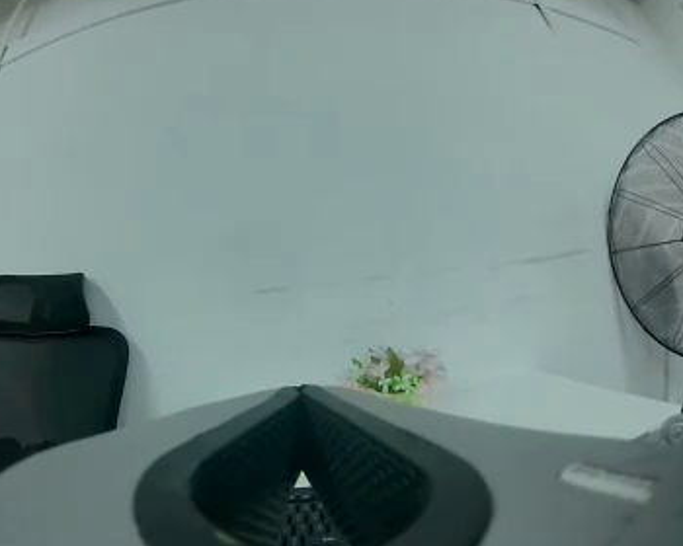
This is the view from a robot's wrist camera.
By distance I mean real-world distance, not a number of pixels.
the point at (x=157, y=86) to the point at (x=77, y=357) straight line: 80.4 cm.
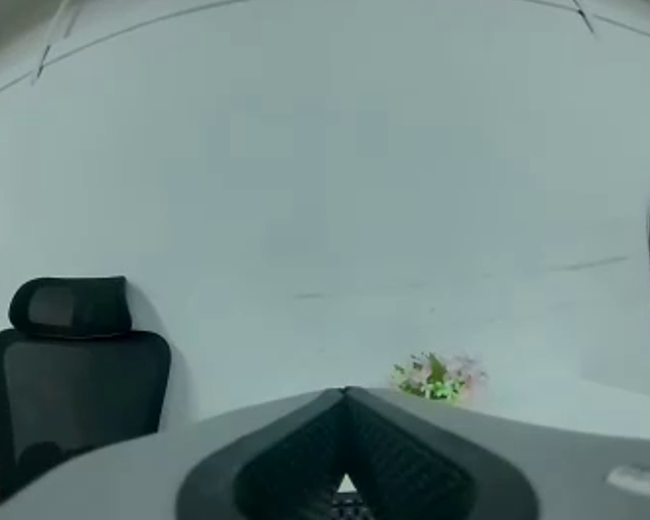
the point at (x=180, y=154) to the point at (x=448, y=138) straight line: 75.5 cm.
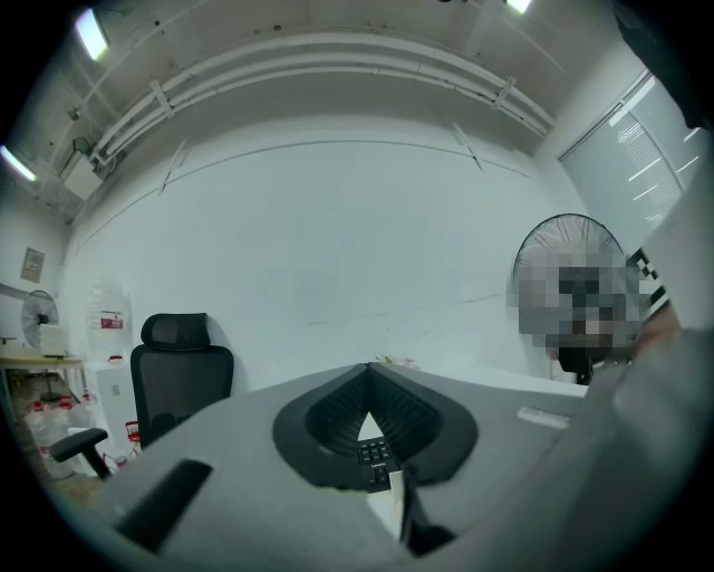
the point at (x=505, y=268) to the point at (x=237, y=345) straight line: 143.7 cm.
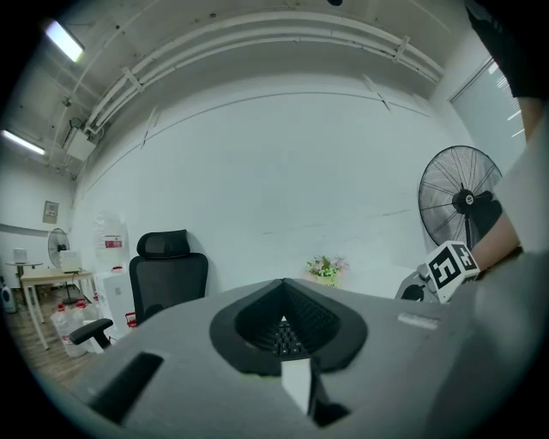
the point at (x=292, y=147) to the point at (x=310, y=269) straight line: 69.9 cm.
